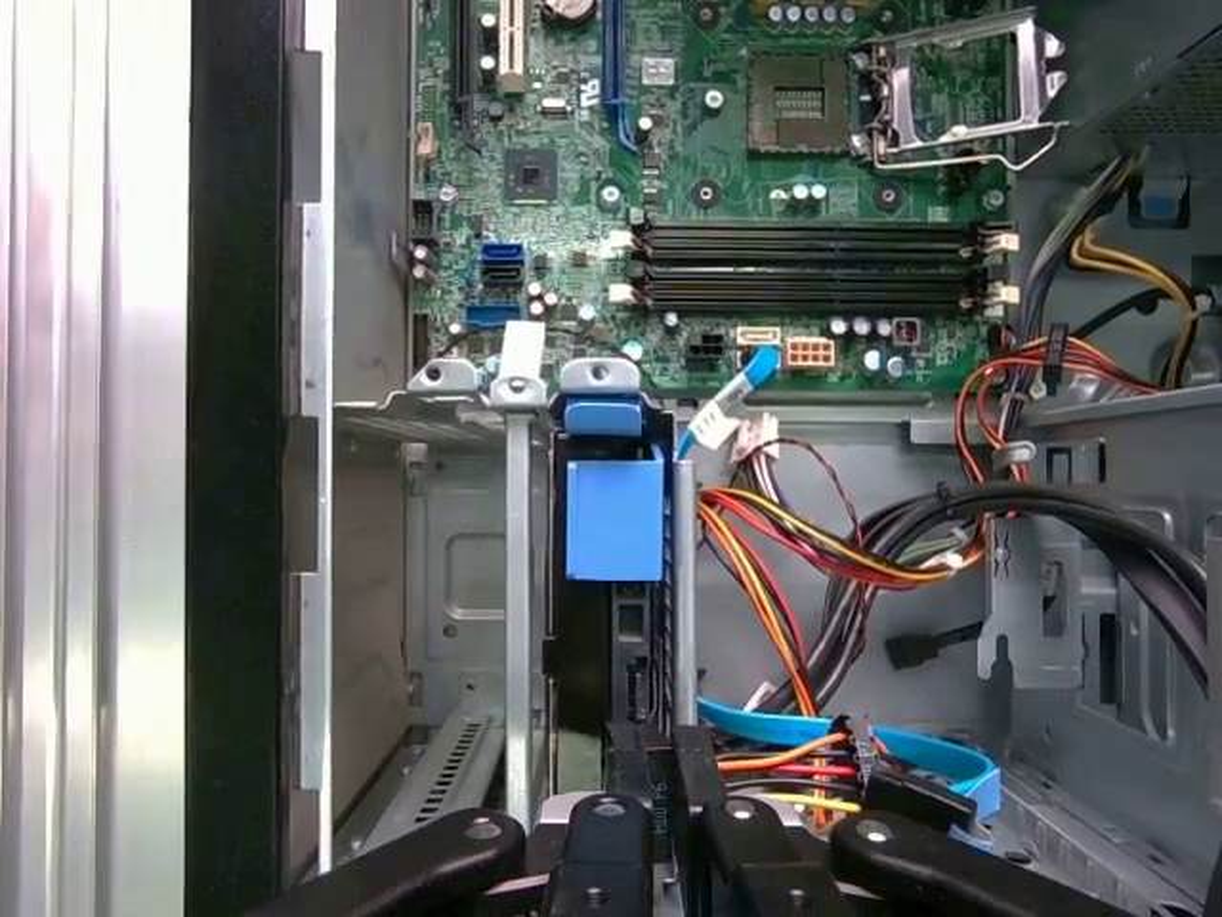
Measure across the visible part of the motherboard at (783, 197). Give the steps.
Physical size ≈ 24.4 cm
Opposite edges: (411, 197), (1007, 197)
Apparent size = 1007 - 411 = 596 px
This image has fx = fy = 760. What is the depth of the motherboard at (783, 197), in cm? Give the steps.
Distance = focal length × physical size / apparent size = 760 × 24.4 / 596 = 31.1 cm
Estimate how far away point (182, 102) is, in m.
0.32
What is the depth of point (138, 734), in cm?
32.2
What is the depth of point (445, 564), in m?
0.32
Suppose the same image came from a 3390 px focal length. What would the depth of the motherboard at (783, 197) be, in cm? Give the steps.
Distance = focal length × physical size / apparent size = 3390 × 24.4 / 596 = 138.8 cm
